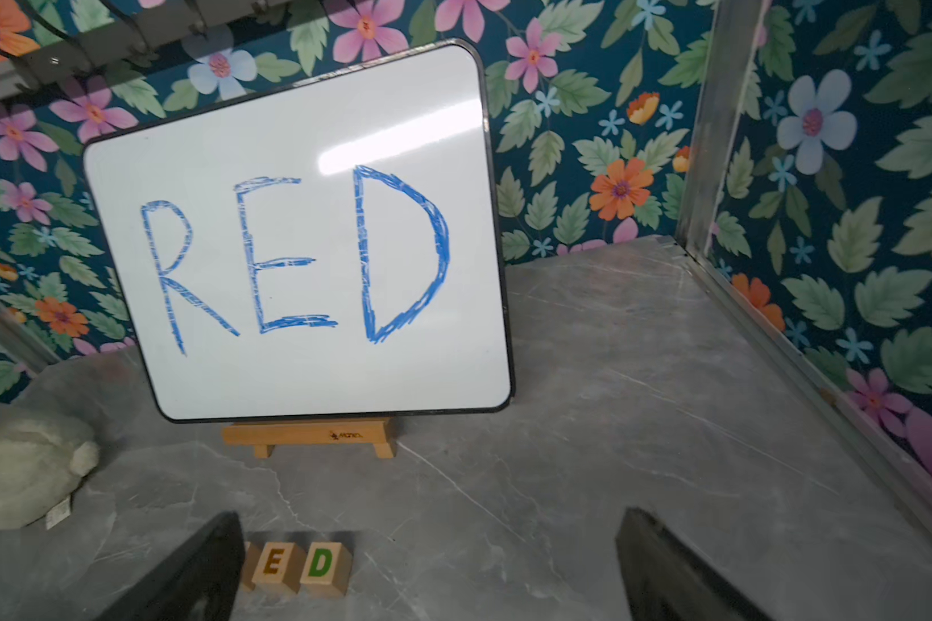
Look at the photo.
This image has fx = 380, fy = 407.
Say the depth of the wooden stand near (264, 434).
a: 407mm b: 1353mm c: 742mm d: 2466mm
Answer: a
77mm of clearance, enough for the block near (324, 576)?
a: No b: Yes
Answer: b
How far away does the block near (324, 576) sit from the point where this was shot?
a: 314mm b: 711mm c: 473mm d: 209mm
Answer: a
